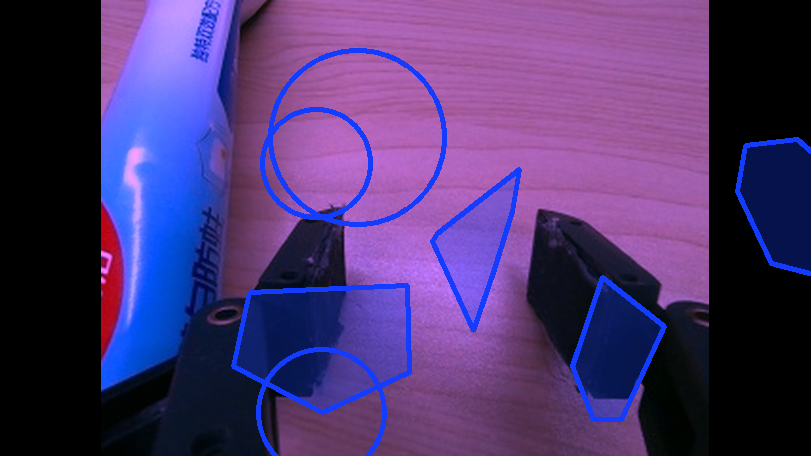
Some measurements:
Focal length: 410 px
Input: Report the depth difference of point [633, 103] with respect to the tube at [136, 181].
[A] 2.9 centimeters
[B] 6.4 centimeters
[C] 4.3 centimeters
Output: B
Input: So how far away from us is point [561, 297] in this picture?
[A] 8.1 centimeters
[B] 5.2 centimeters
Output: A
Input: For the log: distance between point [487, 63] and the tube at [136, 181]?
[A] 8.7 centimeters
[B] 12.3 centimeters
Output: B
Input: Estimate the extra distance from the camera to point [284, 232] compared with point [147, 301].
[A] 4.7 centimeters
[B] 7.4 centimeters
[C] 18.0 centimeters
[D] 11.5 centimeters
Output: A
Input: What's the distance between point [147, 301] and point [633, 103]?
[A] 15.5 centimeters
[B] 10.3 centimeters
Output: A
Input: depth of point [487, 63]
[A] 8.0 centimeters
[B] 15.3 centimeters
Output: B
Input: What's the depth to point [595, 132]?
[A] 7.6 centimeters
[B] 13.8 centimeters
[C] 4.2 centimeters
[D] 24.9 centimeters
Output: B
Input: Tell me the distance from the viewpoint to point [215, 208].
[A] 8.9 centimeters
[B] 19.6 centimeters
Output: A
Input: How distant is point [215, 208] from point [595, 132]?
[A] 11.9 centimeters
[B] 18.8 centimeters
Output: A
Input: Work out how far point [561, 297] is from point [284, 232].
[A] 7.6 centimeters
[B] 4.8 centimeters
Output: A
